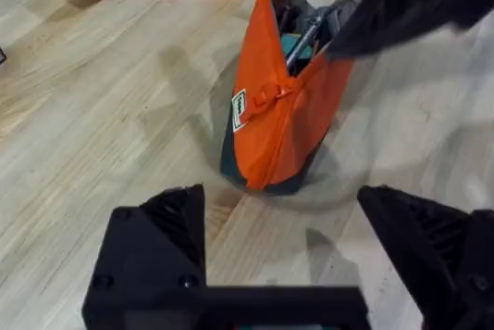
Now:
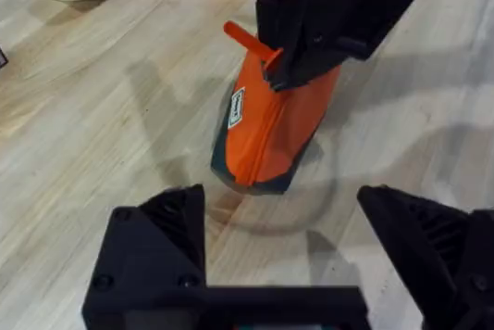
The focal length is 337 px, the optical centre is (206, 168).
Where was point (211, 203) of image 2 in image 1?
[210, 201]
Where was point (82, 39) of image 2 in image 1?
[81, 36]
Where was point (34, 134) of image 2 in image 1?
[33, 131]
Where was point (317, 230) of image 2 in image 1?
[317, 228]
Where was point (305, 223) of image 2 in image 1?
[305, 222]
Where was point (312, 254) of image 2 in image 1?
[311, 252]
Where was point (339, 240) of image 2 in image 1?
[338, 239]
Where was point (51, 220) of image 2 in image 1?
[49, 217]
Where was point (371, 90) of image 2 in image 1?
[371, 89]
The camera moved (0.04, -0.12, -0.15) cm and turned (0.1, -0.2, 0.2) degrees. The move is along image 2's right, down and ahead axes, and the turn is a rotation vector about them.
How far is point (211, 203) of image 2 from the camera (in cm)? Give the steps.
In image 1: (210, 201)
Lens distortion: small
With the camera's turn undone = (210, 201) rotated by (-0.1, 0.2, -0.2) degrees = (211, 202)
Parallax in y = 202 − 203 = -1 px, too small to triangulate
Depth by eye ≈ 30.9 cm
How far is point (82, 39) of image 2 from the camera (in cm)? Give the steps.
In image 1: (81, 36)
Lens distortion: small
With the camera's turn undone = (81, 36) rotated by (-0.1, 0.2, -0.2) degrees = (82, 37)
Parallax in y = 37 − 39 = -2 px, too small to triangulate
Depth by eye ≈ 40.1 cm
